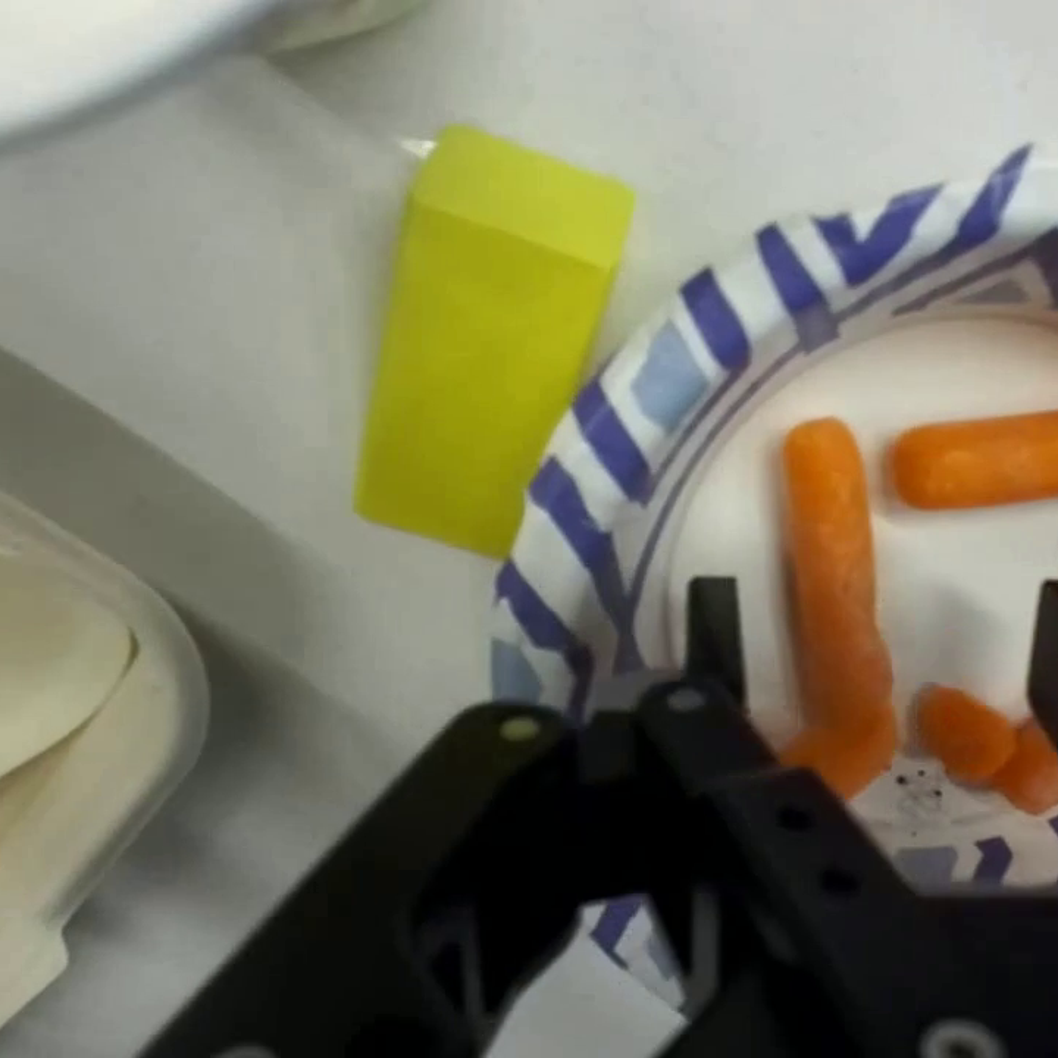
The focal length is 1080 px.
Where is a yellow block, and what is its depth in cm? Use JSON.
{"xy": [513, 229], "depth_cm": 15.2}
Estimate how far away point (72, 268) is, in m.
0.169
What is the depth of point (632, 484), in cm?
14.5
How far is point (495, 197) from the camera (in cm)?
15.4
